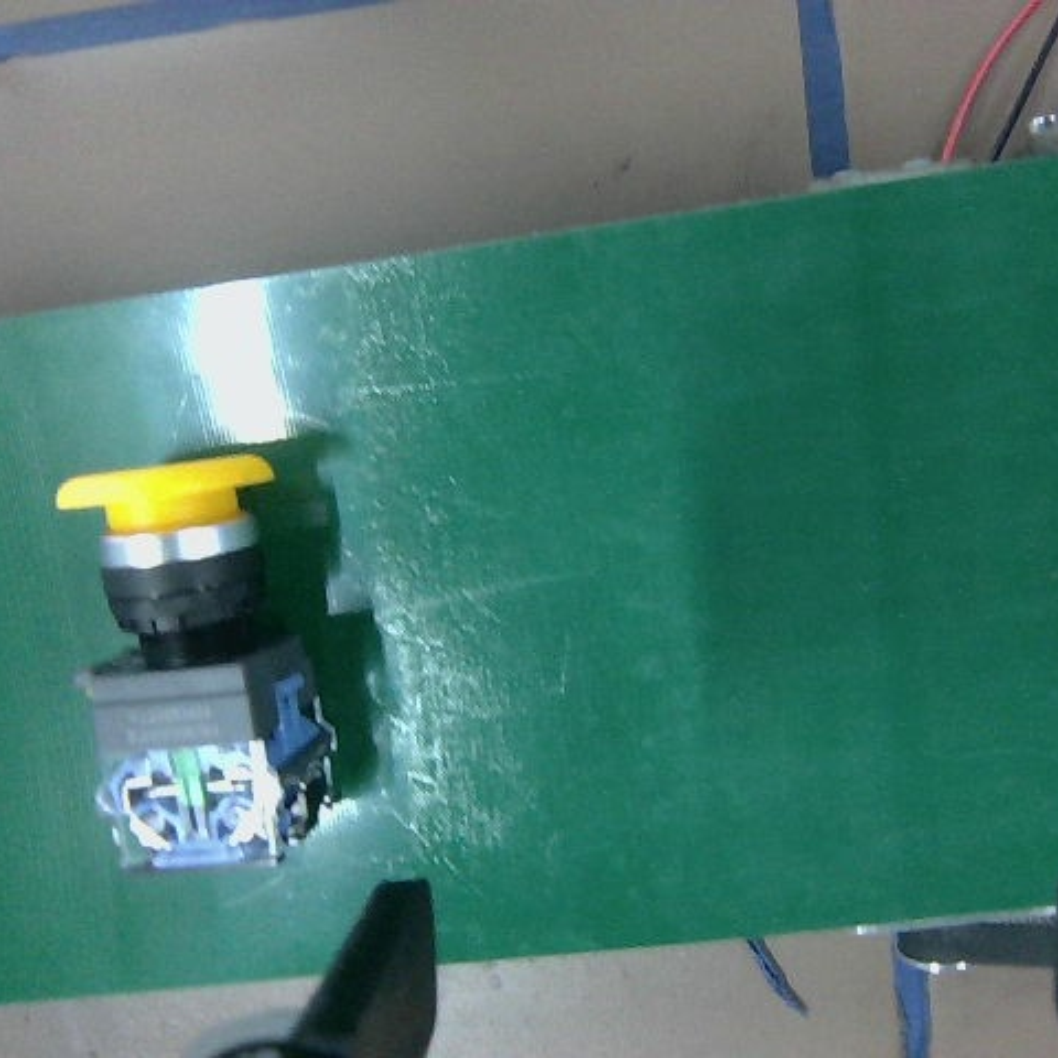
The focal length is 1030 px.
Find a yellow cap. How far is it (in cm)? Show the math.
Location: (166, 497)
Edges: (161, 466), (169, 530)
Apparent size = √((169 - 161)² + (530 - 466)²) = 64 px
True size ≈ 1.3 cm
Distance from the camera = focal length · true size / apparent size = 1030 · 1.3 / 64 = 20.9 cm
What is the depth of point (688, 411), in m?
0.209
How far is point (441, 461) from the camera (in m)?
0.213
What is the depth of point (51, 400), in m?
0.217
